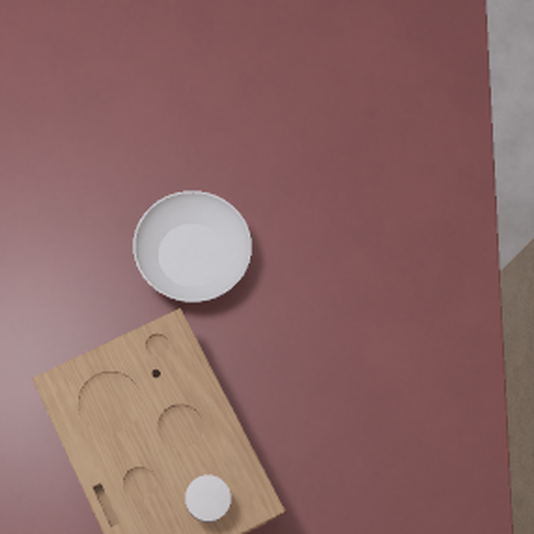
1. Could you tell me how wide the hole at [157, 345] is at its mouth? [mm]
approx. 17 millimeters
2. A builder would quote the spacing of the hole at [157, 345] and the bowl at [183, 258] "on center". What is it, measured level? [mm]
approx. 90 millimeters
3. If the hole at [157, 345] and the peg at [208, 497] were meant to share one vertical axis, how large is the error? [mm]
approx. 114 millimeters
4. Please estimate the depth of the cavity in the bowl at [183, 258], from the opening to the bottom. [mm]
approx. 20 millimeters
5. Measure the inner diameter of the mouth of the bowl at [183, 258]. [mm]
approx. 87 millimeters
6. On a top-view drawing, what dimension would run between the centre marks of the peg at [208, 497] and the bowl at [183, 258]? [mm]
approx. 195 millimeters
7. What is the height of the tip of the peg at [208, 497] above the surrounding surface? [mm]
approx. 18 millimeters
